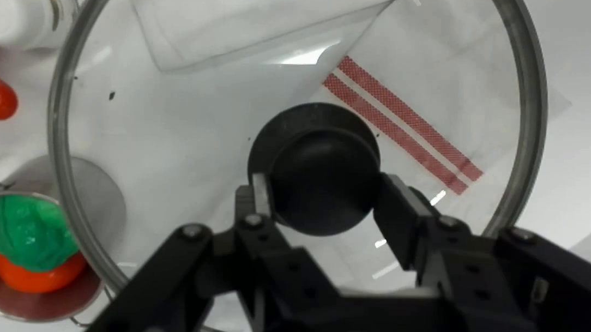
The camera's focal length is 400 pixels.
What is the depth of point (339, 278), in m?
0.338
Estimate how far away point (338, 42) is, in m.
0.264
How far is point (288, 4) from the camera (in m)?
0.255
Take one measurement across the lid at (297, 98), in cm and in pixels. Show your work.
Real span ≈ 24.8 cm
Endpoints: (49, 135), (542, 62)
Span in pixels = √((542 − 49)² + (135 − 62)²) = 498 px
